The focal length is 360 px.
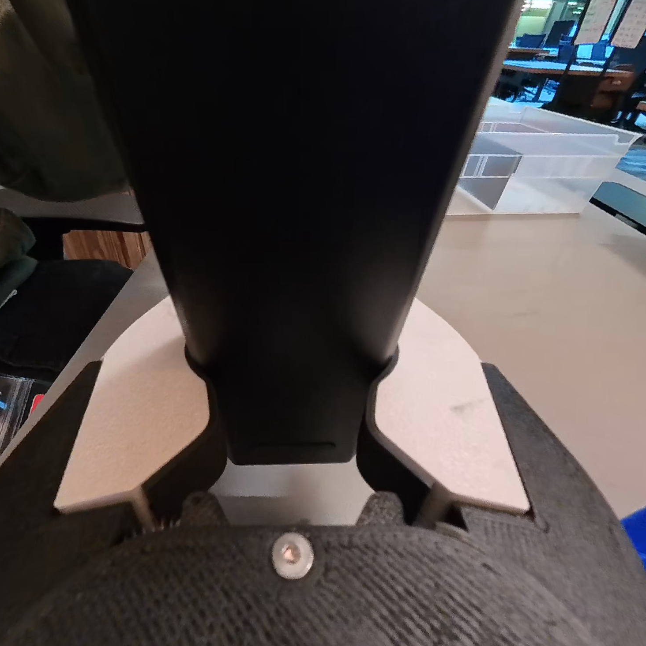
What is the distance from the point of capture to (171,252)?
5.9cm

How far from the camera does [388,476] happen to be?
0.242 feet

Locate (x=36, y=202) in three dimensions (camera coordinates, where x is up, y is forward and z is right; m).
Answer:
(0.136, 0.366, -0.323)

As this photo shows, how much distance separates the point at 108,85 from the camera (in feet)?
0.134

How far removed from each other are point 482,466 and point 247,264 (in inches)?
2.24

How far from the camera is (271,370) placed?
0.277ft

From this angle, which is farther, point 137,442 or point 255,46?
point 137,442

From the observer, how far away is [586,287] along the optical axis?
361mm

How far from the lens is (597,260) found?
1.348 ft

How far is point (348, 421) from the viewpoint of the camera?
10.3 cm

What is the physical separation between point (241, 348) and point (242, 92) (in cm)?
5.0

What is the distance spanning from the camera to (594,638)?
5.1cm

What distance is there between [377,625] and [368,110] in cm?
6.5

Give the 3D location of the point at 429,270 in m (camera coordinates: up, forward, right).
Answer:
(0.053, 0.361, 0.103)

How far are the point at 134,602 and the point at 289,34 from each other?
0.236 feet
